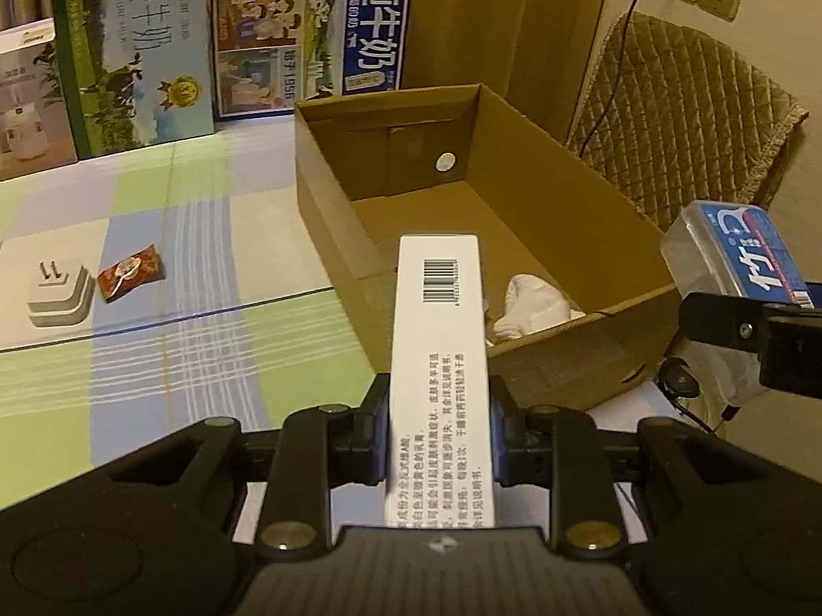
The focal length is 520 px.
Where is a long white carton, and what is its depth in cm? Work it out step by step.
Position in the image: (436, 348)
Opposite edges: (390, 380), (488, 380)
Size in pixels = 488 - 390 = 98 px
Physical size ≈ 2.5 cm
Depth = focal length * physical size / size in pixels = 520 * 2.5 / 98 = 13.3 cm
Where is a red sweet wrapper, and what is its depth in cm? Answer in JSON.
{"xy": [131, 272], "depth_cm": 42.2}
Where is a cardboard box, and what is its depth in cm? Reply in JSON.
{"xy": [624, 229], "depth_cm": 40.9}
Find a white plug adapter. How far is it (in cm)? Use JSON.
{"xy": [59, 293], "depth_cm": 37.2}
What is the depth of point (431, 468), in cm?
11.5
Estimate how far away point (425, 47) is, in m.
0.840
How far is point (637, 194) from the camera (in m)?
0.885
